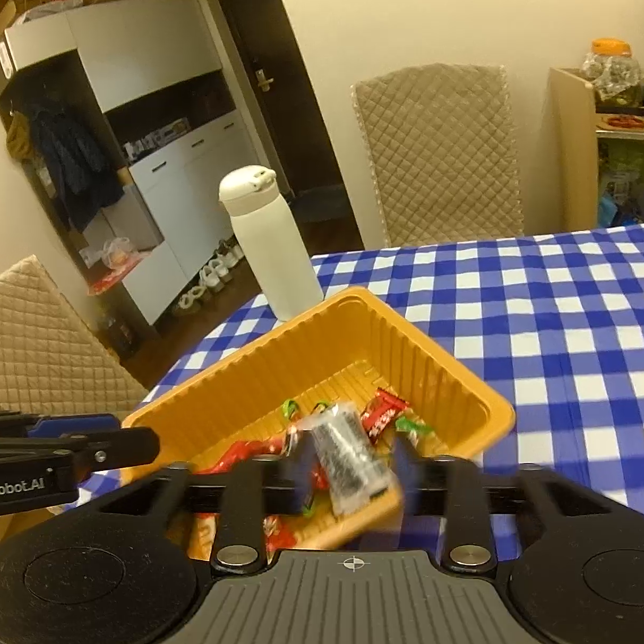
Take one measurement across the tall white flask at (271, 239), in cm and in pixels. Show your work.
Actual size: about 6.5 cm
Endpoints: (244, 252), (297, 228)
Apparent size = sqrt((297 - 244)^2 + (252 - 228)^2) = 58 px
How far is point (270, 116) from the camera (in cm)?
270.6
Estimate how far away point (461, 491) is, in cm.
7.8
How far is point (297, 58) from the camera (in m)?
2.317
